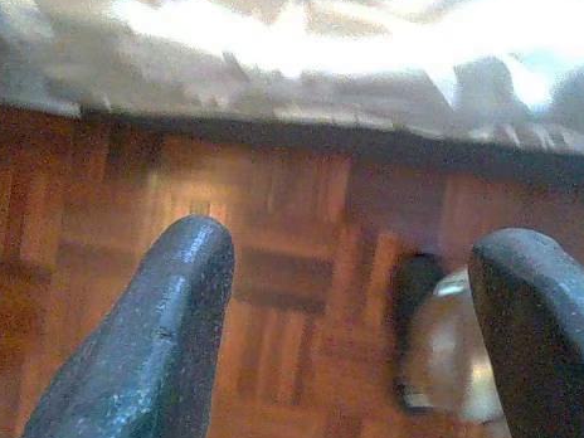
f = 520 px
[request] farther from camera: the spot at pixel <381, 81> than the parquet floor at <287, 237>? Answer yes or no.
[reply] No.
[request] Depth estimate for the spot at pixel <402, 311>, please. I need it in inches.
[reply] Somewhere near 25.8in.
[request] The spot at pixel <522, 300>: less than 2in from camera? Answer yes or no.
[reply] No.
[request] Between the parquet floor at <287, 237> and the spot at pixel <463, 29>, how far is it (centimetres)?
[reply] Best guess: 47.0cm.
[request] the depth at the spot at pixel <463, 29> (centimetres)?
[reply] Depth: 24.6cm.
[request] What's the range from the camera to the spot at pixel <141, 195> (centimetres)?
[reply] 71.4cm.
